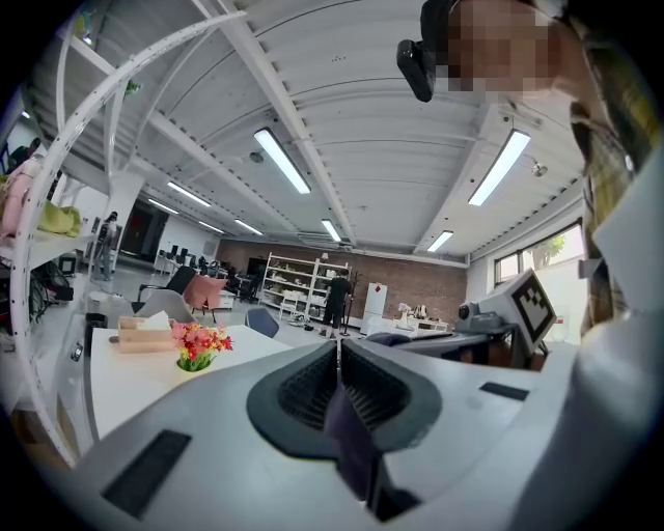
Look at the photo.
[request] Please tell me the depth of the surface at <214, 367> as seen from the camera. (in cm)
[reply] approx. 41.5 centimetres
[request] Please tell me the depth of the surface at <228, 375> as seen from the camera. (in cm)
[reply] approx. 5.8 centimetres
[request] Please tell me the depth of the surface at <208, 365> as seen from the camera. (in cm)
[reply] approx. 30.3 centimetres
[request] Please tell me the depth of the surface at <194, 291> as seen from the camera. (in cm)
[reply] approx. 204.1 centimetres
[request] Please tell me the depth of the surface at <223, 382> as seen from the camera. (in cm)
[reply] approx. 5.4 centimetres
